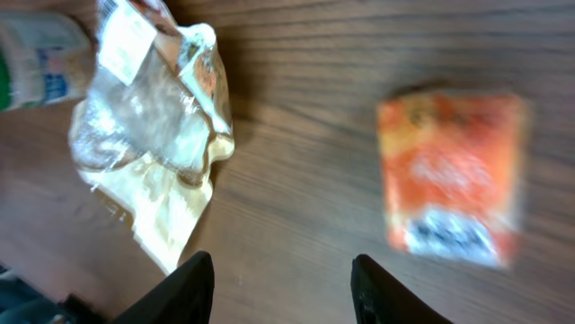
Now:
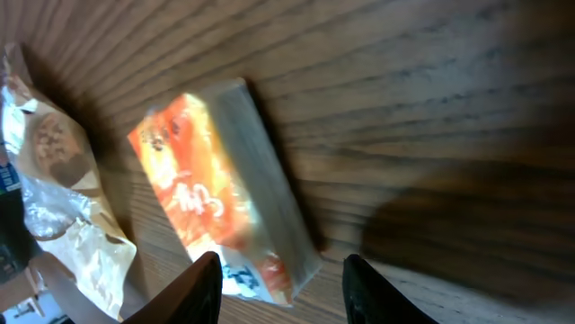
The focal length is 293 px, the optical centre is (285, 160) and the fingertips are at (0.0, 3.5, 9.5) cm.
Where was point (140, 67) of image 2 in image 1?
[358, 32]
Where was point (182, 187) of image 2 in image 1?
[424, 161]
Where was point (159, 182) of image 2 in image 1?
[389, 150]
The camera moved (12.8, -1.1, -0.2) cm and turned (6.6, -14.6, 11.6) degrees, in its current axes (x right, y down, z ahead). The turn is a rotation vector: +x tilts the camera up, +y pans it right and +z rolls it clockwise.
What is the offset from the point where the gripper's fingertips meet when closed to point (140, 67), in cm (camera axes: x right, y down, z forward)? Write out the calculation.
Same point in image 1: (358, 32)
Lens distortion: small
With the camera's turn undone = (358, 32) rotated by (-6.6, 14.6, -11.6) degrees = (412, 41)
Disparity in x = 412 - 140 = 272 px
Pixels from centre = 412 - 285 = 127 px
Depth = (focal length * move right - pixels from centre * move ahead) / disparity = (293 * 12.8 - 127 * (-0.2)) / 272 = (3750.4 - (-25.4)) / 272 = 3775.8 / 272 = 13.9 cm
Right of the camera = (x - centre x) * depth / focal length = (140 - 285) * 13.9 / 293 = -6.9 cm
Down from the camera = (y - centre y) * depth / focal length = (67 - 160) * 13.9 / 293 = -4.4 cm
From the fingertips = (right, down, depth) - fingertips = (-6.9, -4.4, 13.9) - (0.0, 3.5, 9.5) = (-6.9, -7.9, 4.4) cm
Would the fingertips close on that exact spot? no
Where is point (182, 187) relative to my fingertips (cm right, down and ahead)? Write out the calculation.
Same point in image 1: (424, 161)
Lens distortion: small
With the camera's turn undone = (424, 161) rotated by (-6.6, 14.6, -11.6) degrees = (531, 156)
Disparity in x = 531 - 182 = 349 px
Pixels from centre = 531 - 285 = 246 px
Depth = (focal length * move right - pixels from centre * move ahead) / disparity = (293 * 12.8 - 246 * (-0.2)) / 349 = (3750.4 - (-49.2)) / 349 = 3799.6 / 349 = 10.9 cm
Right of the camera = (x - centre x) * depth / focal length = (182 - 285) * 10.9 / 293 = -3.8 cm
Down from the camera = (y - centre y) * depth / focal length = (187 - 160) * 10.9 / 293 = 1.0 cm
From the fingertips = (right, down, depth) - fingertips = (-3.8, 1.0, 10.9) - (0.0, 3.5, 9.5) = (-3.8, -2.5, 1.4) cm
Would the fingertips close on that exact spot? no
